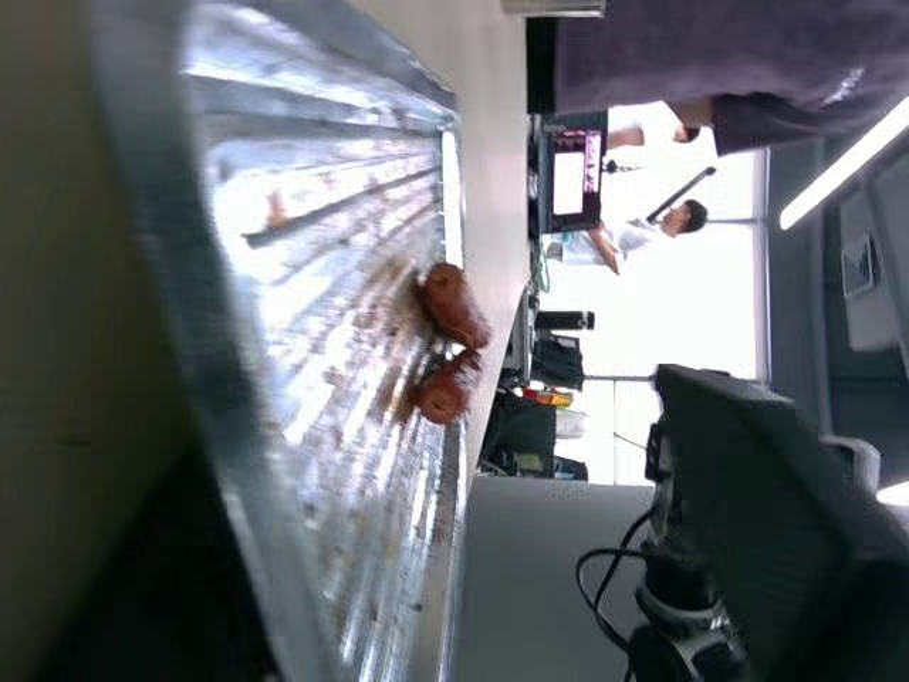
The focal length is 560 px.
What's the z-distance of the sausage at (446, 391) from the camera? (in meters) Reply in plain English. The sausage at (446, 391) appears at a camera distance of 0.186 meters.
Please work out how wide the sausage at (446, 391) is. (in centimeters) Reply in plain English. A gripper closing on the sausage at (446, 391) needs an opening of about 1.5 centimeters.
